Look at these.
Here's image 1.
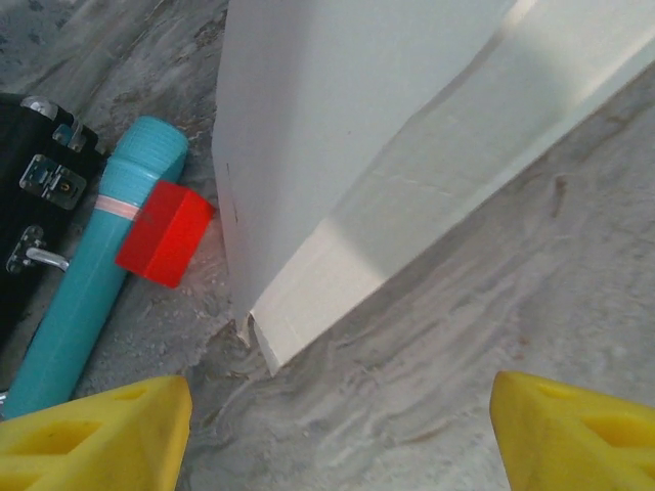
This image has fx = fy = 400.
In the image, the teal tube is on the left.
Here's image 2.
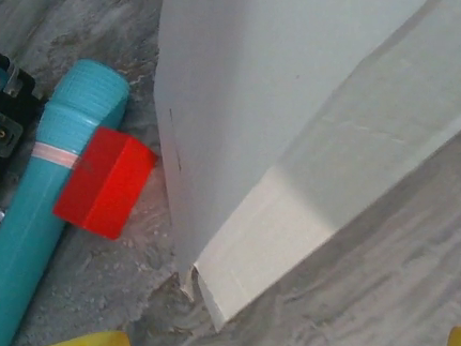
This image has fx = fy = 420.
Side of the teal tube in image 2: left.
